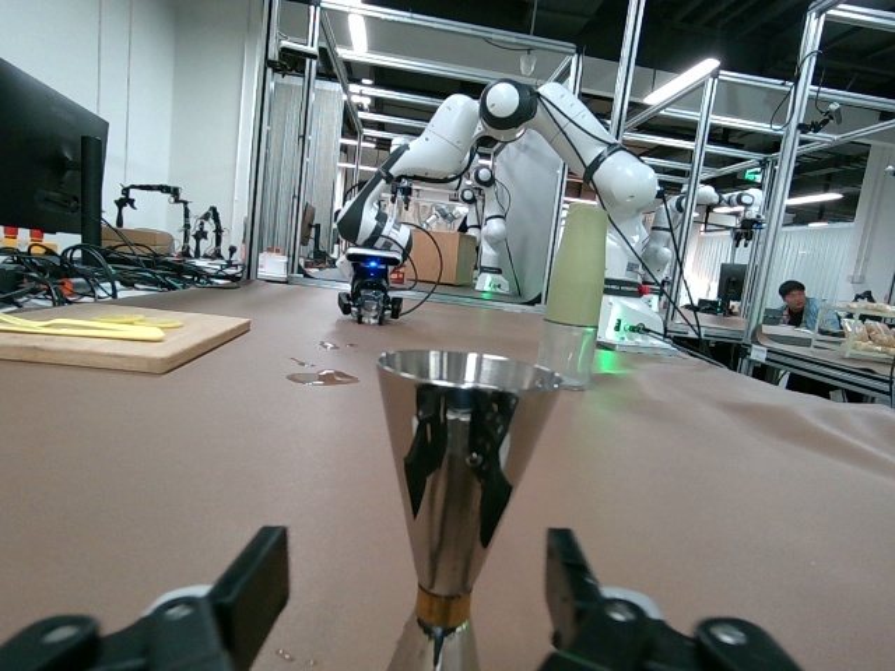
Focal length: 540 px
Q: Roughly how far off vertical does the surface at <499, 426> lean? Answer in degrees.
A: 9 degrees
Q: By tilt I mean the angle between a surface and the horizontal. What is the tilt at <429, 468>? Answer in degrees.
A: 75 degrees
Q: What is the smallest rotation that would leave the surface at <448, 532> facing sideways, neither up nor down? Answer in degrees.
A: 19 degrees
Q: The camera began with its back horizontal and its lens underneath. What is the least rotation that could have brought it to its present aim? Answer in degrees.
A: 82 degrees
